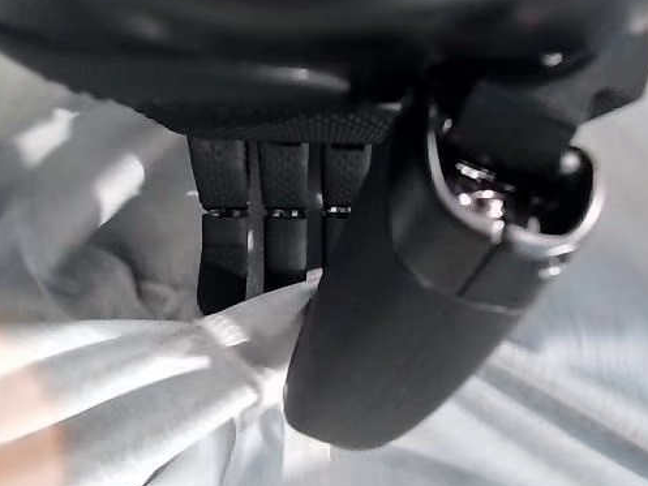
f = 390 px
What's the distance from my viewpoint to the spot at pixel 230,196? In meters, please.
0.117
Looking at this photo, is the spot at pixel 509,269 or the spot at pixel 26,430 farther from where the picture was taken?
spot at pixel 26,430
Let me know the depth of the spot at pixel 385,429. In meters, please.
0.085
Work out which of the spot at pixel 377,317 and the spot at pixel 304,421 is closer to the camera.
spot at pixel 377,317
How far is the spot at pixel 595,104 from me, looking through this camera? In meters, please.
0.060
